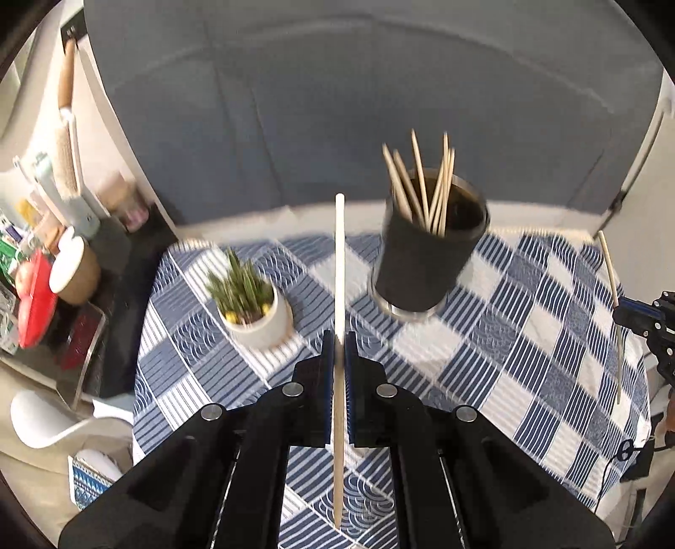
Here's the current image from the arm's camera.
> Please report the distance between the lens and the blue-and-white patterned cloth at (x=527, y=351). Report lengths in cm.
Approx. 29.0 centimeters
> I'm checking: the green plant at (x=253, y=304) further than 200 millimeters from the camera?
Yes
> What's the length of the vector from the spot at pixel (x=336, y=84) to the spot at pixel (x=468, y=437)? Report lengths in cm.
Approx. 34.9 centimeters
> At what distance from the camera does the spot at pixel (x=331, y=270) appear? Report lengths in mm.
Approx. 365 millimeters
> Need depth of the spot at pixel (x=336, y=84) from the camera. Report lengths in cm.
Approx. 25.8 centimeters
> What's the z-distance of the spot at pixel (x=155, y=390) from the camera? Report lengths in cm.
Approx. 26.5 centimeters
